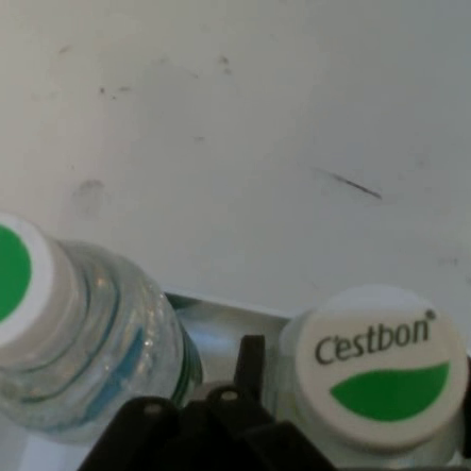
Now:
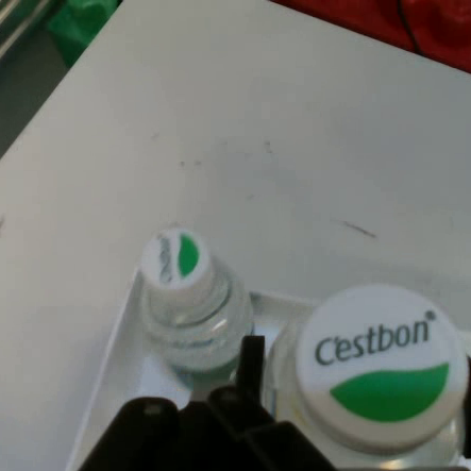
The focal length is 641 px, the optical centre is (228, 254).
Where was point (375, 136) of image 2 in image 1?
[379, 50]
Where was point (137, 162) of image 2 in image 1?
[39, 89]
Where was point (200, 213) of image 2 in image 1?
[127, 163]
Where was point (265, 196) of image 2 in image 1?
[221, 138]
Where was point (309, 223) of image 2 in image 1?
[284, 178]
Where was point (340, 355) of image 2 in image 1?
moved
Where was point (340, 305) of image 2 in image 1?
moved
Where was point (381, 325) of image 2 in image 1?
moved
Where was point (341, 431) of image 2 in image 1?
moved
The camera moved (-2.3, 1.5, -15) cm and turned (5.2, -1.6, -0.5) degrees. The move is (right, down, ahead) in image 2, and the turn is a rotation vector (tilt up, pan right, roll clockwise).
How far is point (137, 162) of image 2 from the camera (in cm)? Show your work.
In image 1: (39, 89)
Lens distortion: small
Corrected for the turn = (39, 89) rotated by (-5.2, 1.6, 0.5) degrees = (63, 149)
Parallax in x = 63 - 137 = -74 px
Pixels from centre = 63 - 228 = -165 px
Depth = (focal length * move right - pixels from centre * move ahead) / parallax = (641 * (-2.3) - (-165) * (-15)) / (-74) = (-1474.3 - 2475) / (-74) = -3949.3 / (-74) = 53.4 cm
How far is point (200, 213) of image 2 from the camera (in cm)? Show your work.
In image 1: (127, 163)
Lens distortion: small
Corrected for the turn = (127, 163) rotated by (-5.2, 1.6, 0.5) degrees = (147, 221)
Parallax in x = 147 - 200 = -53 px
Pixels from centre = 147 - 228 = -81 px
Depth = (focal length * move right - pixels from centre * move ahead) / parallax = (641 * (-2.3) - (-81) * (-15)) / (-53) = (-1474.3 - 1215) / (-53) = -2689.3 / (-53) = 50.7 cm
